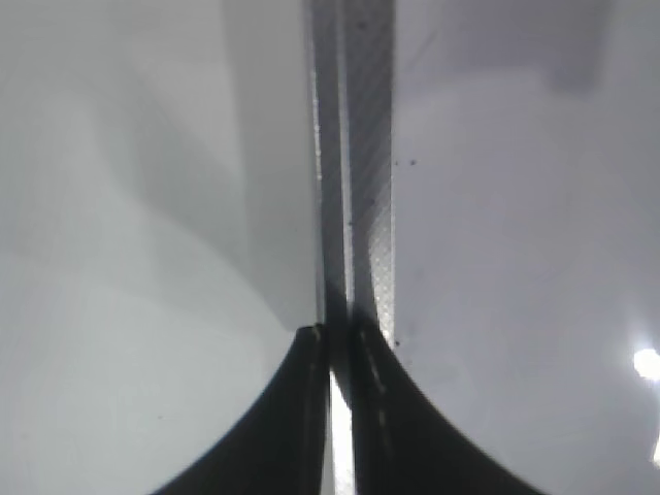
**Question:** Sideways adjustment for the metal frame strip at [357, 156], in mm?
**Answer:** Right: 3mm.

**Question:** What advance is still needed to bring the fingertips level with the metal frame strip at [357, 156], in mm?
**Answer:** 10mm.

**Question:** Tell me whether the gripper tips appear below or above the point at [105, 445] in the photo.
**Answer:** Above.

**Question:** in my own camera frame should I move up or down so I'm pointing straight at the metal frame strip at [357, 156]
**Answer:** Up.

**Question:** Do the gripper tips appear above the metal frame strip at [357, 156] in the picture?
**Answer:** No.

